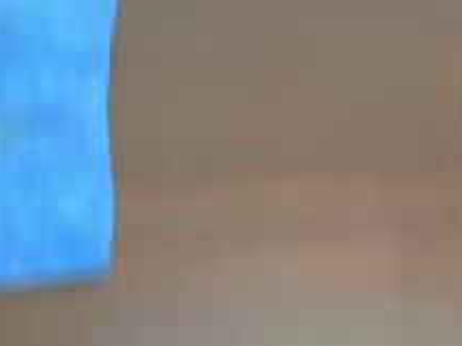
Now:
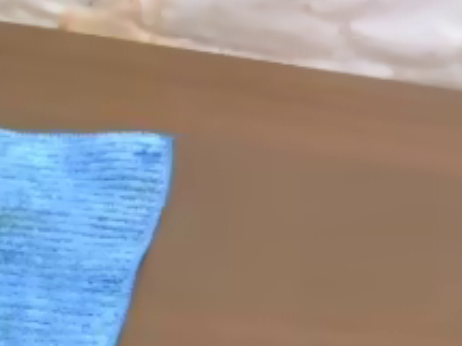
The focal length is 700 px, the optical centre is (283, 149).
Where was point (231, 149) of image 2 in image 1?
out of view
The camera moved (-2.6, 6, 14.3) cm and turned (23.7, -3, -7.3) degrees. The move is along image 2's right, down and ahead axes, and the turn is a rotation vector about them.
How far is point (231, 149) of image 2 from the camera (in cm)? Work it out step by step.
In image 1: out of view, so can't triangulate
Estimated depth ≈ 48.2 cm
